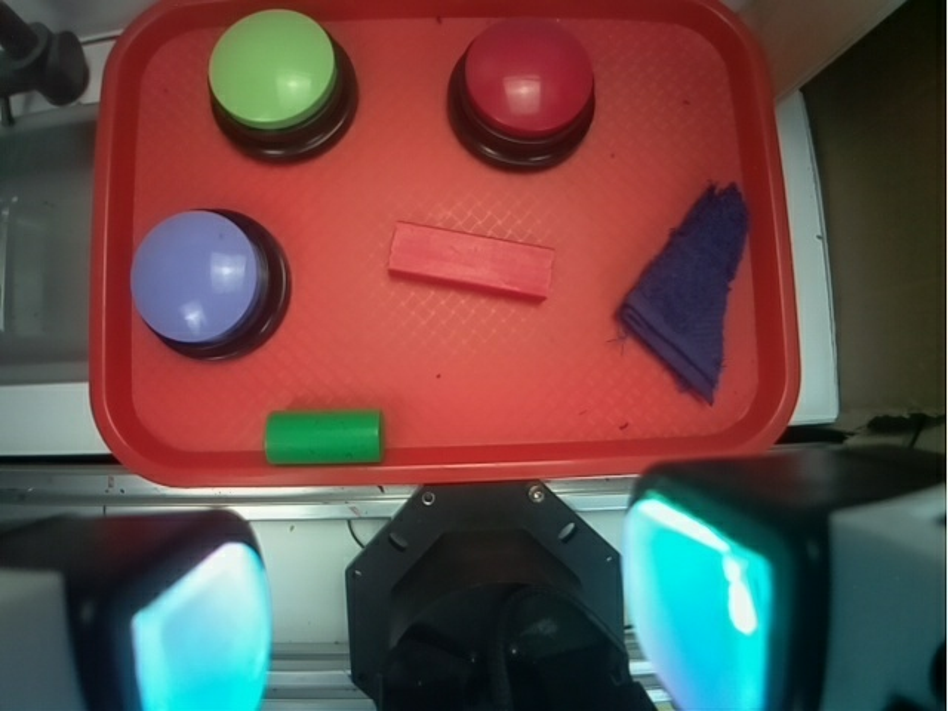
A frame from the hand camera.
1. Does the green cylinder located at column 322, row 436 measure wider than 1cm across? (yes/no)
Yes
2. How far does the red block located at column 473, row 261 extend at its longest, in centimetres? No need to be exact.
9cm.
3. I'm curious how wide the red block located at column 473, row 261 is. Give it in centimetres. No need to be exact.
Around 3cm, I'd say.
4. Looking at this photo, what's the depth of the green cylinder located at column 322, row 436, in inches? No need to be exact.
About 10in.
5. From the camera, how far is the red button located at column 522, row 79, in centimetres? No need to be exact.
It's roughly 26cm from the lens.
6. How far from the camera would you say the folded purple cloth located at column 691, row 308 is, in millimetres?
284mm, roughly.
